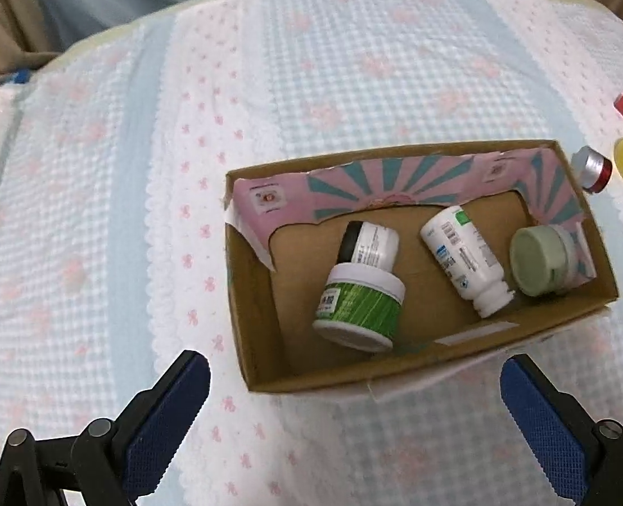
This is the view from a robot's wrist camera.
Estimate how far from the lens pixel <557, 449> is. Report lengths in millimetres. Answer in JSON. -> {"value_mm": 59}
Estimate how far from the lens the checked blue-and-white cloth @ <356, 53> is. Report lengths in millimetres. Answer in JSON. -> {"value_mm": 458}
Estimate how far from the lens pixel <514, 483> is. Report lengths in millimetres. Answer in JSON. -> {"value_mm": 257}
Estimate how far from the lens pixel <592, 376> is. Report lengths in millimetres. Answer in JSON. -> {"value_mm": 287}
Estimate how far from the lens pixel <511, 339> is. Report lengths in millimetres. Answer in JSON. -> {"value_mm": 221}
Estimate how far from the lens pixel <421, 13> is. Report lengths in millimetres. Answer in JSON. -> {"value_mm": 492}
